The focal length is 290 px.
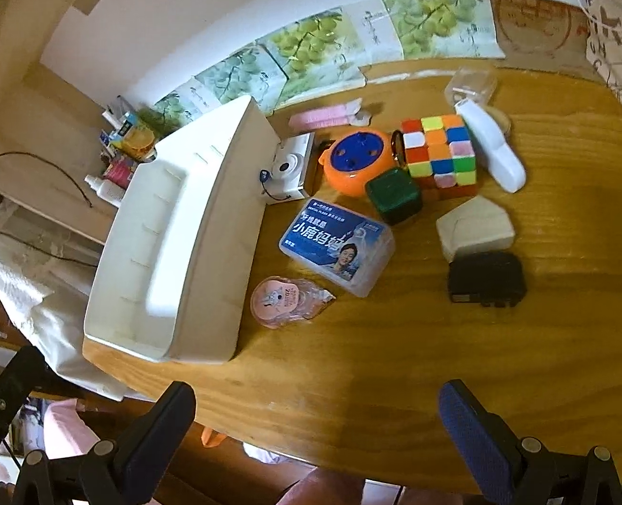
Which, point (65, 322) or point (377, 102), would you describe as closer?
point (377, 102)

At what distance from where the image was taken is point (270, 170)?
362 millimetres

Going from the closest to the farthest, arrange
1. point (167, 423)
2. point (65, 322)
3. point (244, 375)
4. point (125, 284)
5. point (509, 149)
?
point (167, 423)
point (509, 149)
point (244, 375)
point (125, 284)
point (65, 322)

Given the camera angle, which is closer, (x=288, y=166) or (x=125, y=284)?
(x=288, y=166)

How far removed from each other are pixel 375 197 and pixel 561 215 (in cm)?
16.2

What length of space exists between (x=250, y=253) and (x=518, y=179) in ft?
0.91

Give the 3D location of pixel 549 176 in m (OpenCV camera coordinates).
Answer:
(0.209, -0.078, 0.191)

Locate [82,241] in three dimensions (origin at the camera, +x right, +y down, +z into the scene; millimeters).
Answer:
(-567, -54, 568)

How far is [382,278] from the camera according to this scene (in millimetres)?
238

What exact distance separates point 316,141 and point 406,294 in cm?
22.8

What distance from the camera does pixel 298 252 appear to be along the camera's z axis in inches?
10.05

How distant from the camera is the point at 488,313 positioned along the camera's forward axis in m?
0.18

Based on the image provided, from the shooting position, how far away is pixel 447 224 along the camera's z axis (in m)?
0.21

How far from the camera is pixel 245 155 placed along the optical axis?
1.070 ft

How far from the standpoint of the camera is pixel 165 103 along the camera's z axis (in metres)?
0.56

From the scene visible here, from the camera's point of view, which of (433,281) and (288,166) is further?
(288,166)

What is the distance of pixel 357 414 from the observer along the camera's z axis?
191mm

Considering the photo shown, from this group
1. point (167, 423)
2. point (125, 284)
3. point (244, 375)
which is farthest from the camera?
point (125, 284)

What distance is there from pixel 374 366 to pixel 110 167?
676 mm

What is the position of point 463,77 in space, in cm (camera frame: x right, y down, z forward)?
(17.8, -21.9, 27.3)

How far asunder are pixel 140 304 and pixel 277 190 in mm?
283

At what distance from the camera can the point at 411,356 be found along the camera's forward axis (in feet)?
0.63

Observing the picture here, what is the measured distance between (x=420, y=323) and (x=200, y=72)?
0.60m
